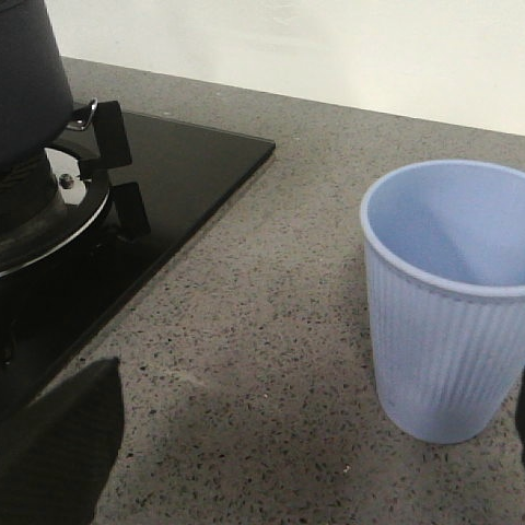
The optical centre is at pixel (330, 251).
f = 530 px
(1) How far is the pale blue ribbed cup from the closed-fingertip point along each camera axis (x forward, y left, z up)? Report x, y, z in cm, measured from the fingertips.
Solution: [12.1, -6.5, 3.3]
